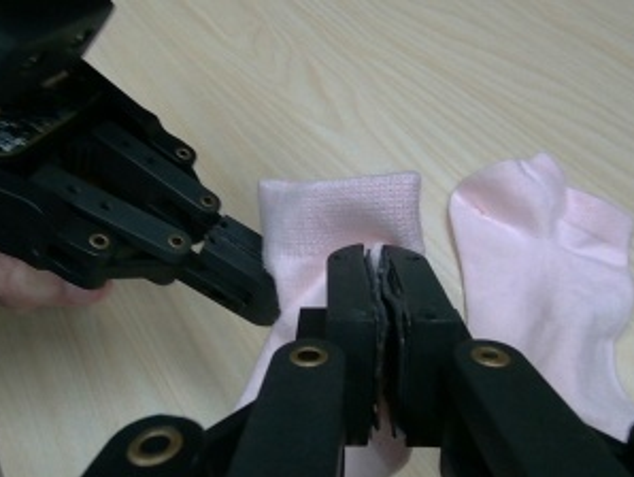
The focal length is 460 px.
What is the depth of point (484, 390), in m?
0.062
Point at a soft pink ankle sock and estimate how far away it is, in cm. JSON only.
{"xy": [541, 237], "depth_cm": 23.2}
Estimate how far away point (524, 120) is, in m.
0.280
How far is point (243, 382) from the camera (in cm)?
21.7
